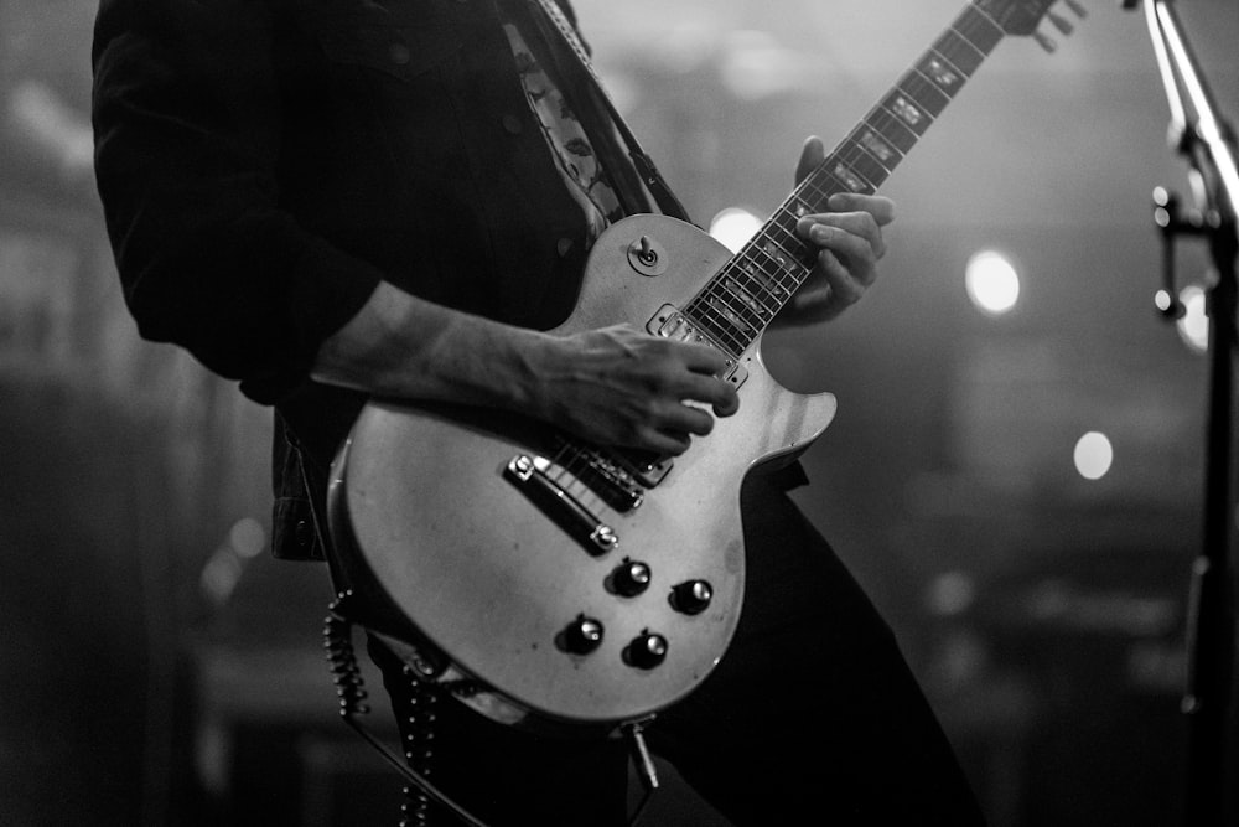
**Estimate the camera's range to the guitar bridge at 560,504. Round it.**
120 cm

**Calculate the distance from the guitar body at 540,566 to the guitar bridge at 560,504. Round it.**
5 cm

**how far away is the guitar body at 540,566 from the camera in this shot
Round it.**
118 cm

**Depth of the point at 466,548 from the viewer? Round it.**
116 cm

**I'm wondering how far the point at 182,277 is from the point at 592,195. Round it.**
36 cm

**i need the depth for the point at 537,260
Round it.**
131 cm

**Work out how far the point at 182,277 is from the camera's viewpoint. Round it.**
116 cm

**distance from camera to the point at 592,195? Round it.**
136 cm

